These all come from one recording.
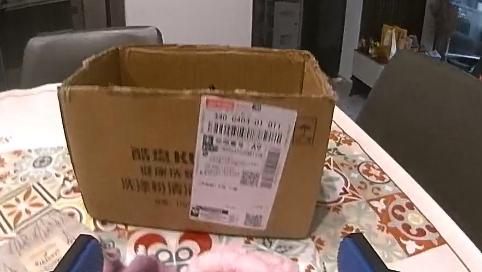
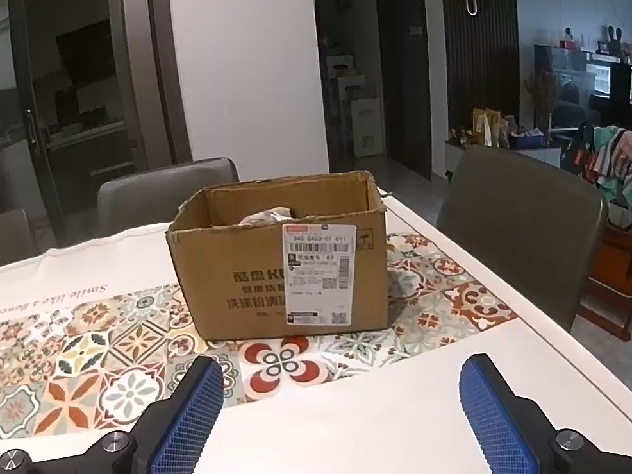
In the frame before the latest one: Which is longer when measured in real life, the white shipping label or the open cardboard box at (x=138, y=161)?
The open cardboard box.

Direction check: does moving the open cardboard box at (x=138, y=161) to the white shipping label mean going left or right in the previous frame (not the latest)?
Right.

